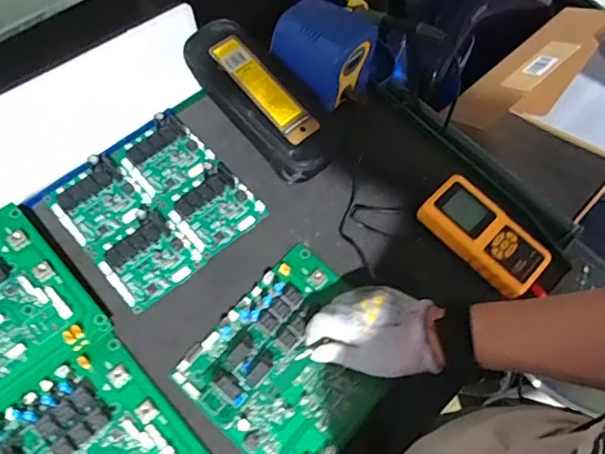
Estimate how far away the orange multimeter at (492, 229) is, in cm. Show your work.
Opposite edges: (433, 192), (535, 282)
Physical size ≈ 15.4 cm
Apparent size = sqrt((535 - 433)^2 + (282 - 192)^2) = 136 px
Focal length ≈ 500 px
Depth = focal length * physical size / apparent size = 500 * 15.4 / 136 = 56.6 cm
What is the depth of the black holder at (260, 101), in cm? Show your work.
Opposite edges: (199, 29), (324, 168)
Physical size ≈ 23.1 cm
Apparent size = sqrt((324 - 199)^2 + (168 - 29)^2) = 187 px
Depth = focal length * physical size / apparent size = 500 * 23.1 / 187 = 61.8 cm
